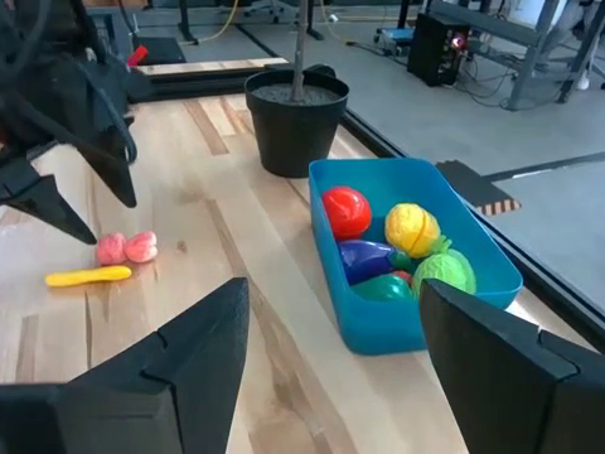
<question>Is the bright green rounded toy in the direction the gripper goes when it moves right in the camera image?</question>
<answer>yes</answer>
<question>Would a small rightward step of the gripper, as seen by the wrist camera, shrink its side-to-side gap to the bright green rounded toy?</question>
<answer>yes</answer>
